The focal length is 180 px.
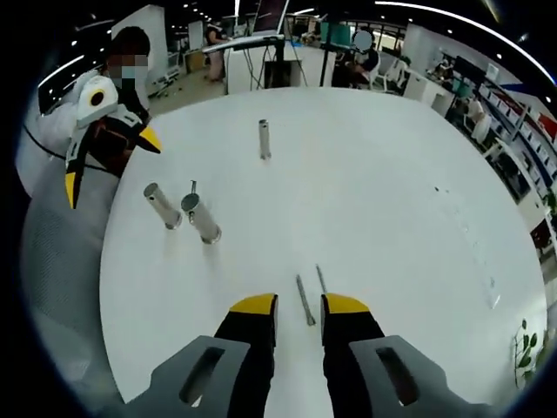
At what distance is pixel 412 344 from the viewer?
0.424ft

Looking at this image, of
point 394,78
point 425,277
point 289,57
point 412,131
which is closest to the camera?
point 425,277

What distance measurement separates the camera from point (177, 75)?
3014mm

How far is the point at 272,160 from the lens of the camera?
0.274 metres

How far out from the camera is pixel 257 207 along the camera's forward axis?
0.223 metres

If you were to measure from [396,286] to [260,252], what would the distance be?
0.156 meters

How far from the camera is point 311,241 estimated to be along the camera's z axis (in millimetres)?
200

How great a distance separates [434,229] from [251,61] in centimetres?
202.5

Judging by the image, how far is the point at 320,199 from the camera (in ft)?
0.767

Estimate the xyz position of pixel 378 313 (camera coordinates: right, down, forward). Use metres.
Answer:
(0.091, 0.103, 0.155)

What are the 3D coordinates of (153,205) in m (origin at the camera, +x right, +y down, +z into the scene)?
(-0.149, -0.009, 0.163)

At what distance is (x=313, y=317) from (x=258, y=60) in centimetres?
207.8

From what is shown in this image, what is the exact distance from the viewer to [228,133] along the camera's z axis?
0.318 meters

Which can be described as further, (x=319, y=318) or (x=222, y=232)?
(x=222, y=232)

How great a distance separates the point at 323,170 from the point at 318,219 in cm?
8.7

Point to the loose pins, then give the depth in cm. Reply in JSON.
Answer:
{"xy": [305, 300], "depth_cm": 16.4}

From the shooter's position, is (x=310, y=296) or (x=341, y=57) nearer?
(x=310, y=296)

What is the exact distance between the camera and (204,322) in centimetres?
14.5
